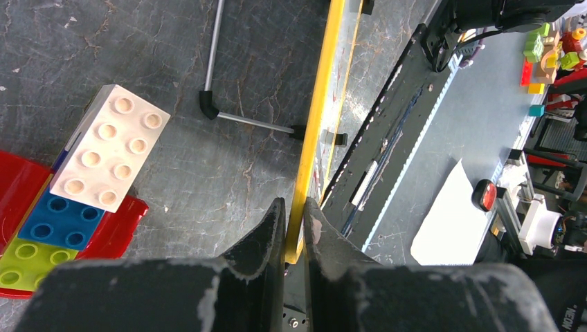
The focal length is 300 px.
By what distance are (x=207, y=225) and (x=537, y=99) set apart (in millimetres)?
943

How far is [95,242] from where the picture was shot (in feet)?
0.650

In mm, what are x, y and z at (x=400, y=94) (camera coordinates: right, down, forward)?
(148, -105, 431)

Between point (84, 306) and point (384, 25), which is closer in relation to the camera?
point (84, 306)

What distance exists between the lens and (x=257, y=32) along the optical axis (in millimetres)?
278

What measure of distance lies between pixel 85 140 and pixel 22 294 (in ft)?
0.378

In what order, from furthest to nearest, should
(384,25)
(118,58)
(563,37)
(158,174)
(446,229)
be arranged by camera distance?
(563,37), (446,229), (384,25), (158,174), (118,58)

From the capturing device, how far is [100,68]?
0.210 meters

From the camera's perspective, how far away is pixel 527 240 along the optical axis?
88.6 centimetres

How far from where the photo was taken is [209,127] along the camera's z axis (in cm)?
26.8

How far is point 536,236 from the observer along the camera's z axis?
88.5 cm

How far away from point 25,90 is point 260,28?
184 mm

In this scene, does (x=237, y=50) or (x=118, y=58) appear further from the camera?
(x=237, y=50)

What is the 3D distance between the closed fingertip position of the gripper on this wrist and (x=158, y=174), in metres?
0.152

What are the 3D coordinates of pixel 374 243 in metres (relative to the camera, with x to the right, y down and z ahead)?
(0.118, 0.117, 0.459)

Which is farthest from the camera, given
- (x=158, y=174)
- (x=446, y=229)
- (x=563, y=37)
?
(x=563, y=37)

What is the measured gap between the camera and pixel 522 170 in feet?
2.535

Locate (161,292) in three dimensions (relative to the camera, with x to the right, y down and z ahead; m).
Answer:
(-0.015, 0.014, 0.033)

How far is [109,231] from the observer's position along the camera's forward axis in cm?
20.4

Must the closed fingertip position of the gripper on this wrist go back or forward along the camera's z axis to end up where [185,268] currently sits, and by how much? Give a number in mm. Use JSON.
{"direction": "back", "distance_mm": 114}

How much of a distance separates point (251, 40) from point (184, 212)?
169 mm

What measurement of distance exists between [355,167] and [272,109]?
0.154m

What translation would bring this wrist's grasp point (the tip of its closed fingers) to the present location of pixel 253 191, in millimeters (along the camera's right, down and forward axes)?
(-44, 7, 160)

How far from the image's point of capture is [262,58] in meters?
0.287

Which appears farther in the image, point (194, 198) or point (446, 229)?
point (446, 229)

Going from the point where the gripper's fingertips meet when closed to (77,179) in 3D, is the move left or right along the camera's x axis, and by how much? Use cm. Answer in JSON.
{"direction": "left", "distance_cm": 11.1}
